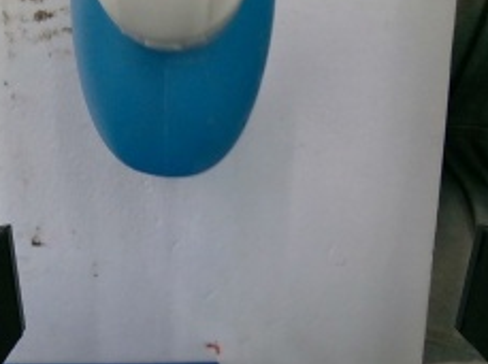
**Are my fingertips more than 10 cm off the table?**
yes

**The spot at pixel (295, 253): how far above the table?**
around 0.0 cm

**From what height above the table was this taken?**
around 28.7 cm

